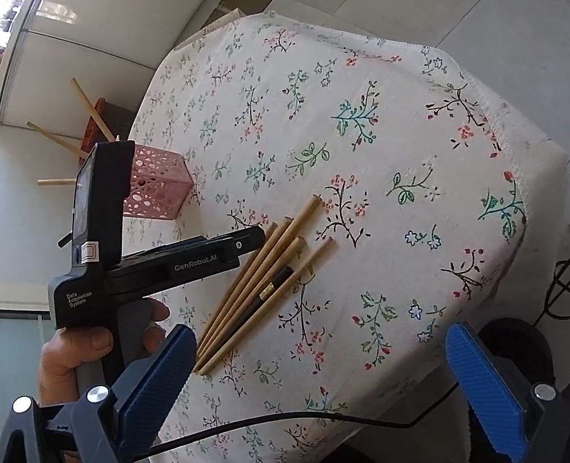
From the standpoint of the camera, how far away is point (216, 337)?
32.4 centimetres

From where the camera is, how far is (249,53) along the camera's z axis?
34.7cm

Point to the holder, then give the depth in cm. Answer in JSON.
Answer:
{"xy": [159, 189], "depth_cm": 37.1}

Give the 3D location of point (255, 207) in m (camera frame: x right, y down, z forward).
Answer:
(-0.028, -0.023, 0.299)

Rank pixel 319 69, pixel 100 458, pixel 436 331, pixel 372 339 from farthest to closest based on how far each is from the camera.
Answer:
pixel 319 69, pixel 372 339, pixel 436 331, pixel 100 458

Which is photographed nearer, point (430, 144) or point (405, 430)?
point (430, 144)

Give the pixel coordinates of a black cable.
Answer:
[299, 414]

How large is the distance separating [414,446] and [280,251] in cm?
42.8

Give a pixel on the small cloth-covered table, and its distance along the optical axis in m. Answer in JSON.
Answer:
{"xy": [379, 159], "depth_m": 0.212}

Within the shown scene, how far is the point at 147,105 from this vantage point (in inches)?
21.61

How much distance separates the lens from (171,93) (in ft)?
1.625

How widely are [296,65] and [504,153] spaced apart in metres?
0.215

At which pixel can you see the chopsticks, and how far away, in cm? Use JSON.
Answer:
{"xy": [256, 291], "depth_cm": 28.0}

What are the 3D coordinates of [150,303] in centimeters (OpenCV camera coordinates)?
(-9.0, 4.6, 19.0)

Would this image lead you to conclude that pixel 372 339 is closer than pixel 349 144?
Yes

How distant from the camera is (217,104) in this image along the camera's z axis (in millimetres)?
376

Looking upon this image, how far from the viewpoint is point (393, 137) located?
0.205 m

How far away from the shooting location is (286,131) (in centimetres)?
28.2

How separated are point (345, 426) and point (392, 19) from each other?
26.66 inches

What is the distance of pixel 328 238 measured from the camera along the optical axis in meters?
0.237

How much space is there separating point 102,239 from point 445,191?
8.43 inches
